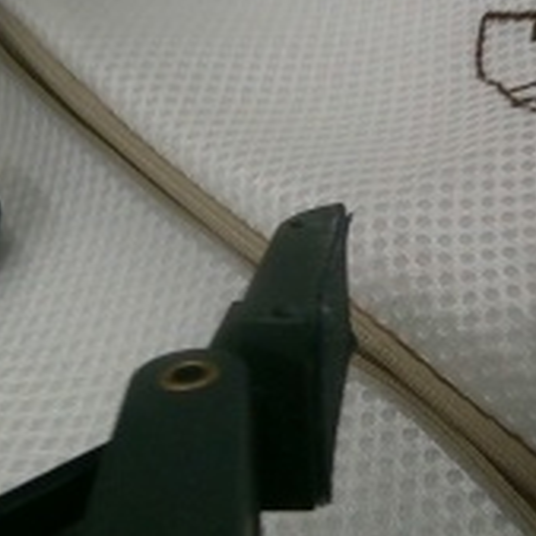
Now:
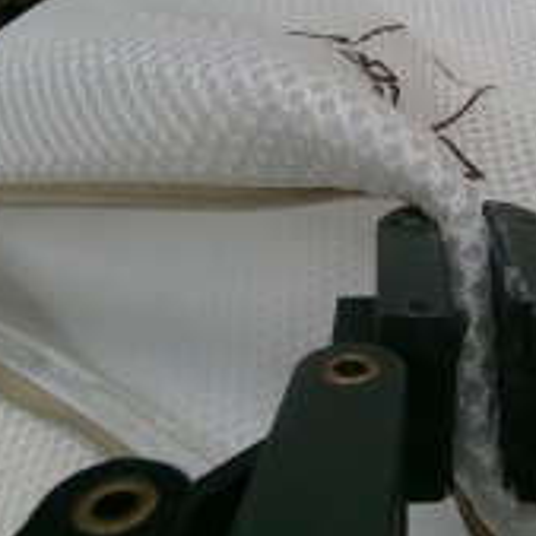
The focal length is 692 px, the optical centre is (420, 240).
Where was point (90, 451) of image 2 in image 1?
hidden
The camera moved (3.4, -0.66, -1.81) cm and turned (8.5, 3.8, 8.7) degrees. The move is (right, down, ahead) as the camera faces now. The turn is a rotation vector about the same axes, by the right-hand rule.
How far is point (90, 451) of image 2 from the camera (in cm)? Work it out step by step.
In image 1: hidden, so can't triangulate
Depth: about 13.3 cm
